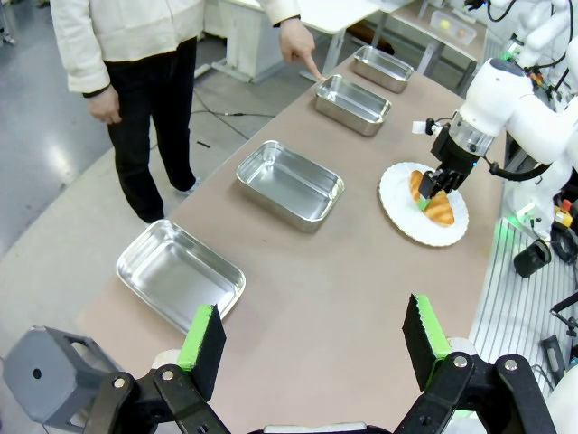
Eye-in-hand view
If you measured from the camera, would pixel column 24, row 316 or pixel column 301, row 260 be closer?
Pixel column 301, row 260
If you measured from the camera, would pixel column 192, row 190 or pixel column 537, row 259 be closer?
Pixel column 537, row 259
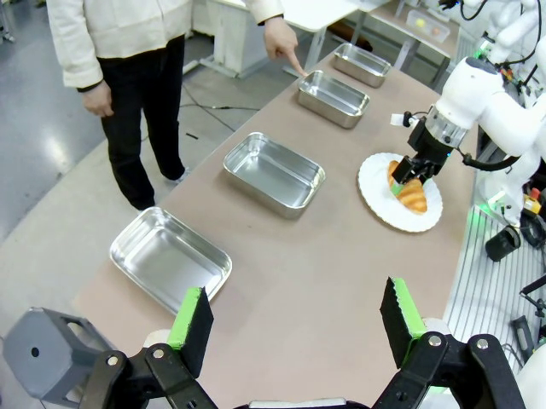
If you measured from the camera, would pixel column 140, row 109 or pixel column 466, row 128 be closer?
Pixel column 466, row 128
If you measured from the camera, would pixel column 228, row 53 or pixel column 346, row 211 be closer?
Pixel column 346, row 211
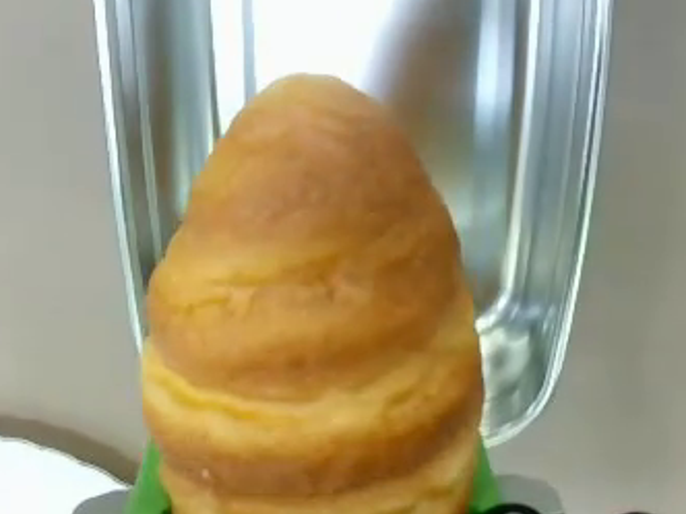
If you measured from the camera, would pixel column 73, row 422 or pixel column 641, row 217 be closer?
Pixel column 641, row 217
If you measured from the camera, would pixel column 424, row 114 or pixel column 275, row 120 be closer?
Pixel column 275, row 120
